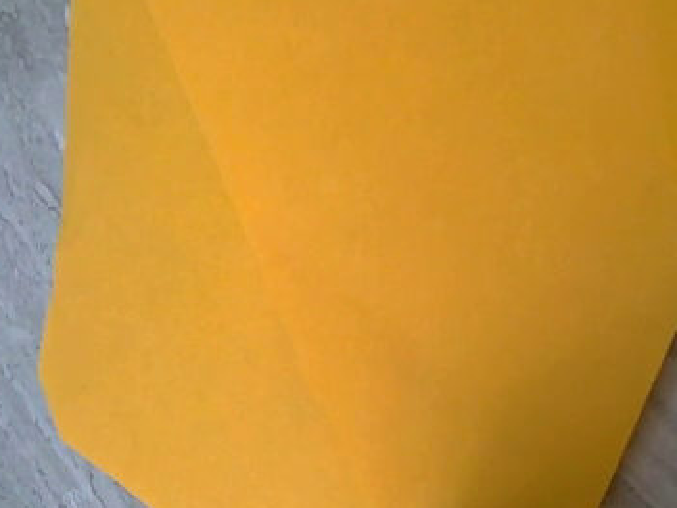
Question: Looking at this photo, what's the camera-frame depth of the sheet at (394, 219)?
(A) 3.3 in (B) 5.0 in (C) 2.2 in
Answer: A

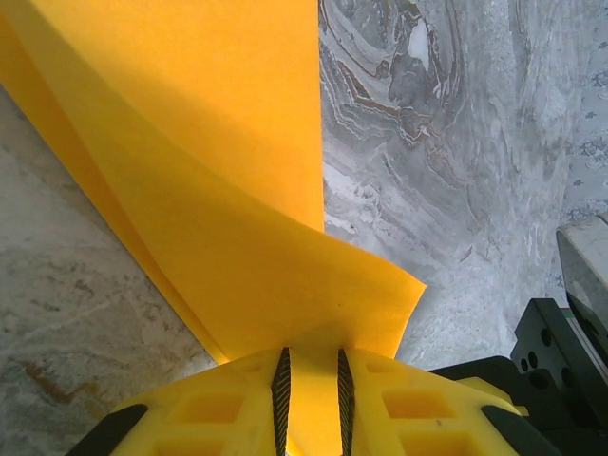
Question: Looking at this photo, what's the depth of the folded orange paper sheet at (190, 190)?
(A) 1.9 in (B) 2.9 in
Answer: B

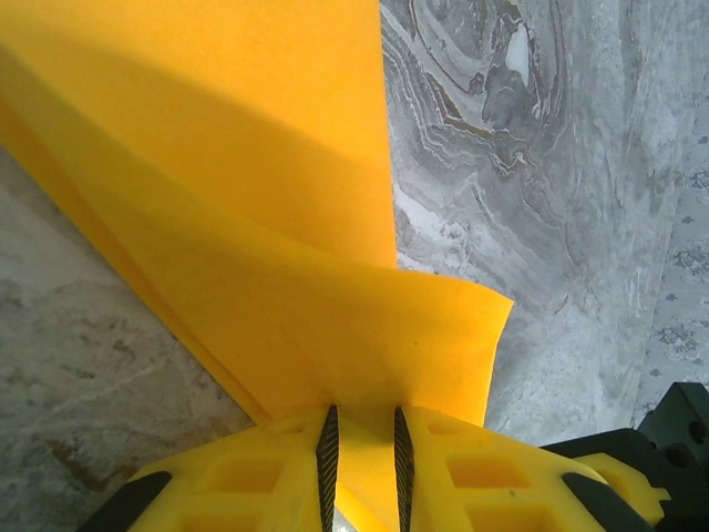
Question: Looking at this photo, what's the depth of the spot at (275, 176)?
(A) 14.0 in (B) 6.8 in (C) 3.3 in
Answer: C

